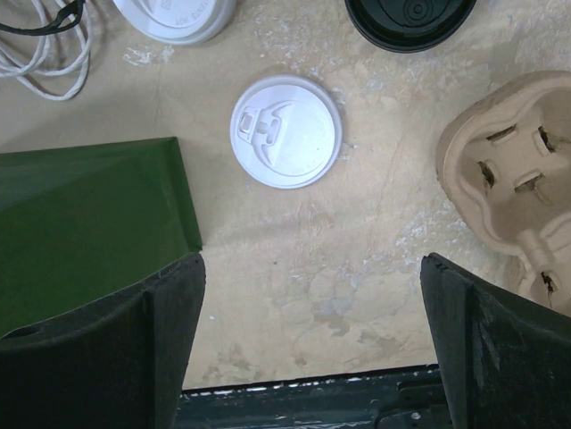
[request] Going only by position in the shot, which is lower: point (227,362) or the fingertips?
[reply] In the shot, point (227,362) appears lower than the fingertips.
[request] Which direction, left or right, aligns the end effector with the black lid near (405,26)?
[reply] My answer: right.
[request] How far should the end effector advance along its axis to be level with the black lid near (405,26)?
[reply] Approximately 16.7 cm.
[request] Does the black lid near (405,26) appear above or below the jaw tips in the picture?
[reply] The black lid near (405,26) appears above the jaw tips in the picture.
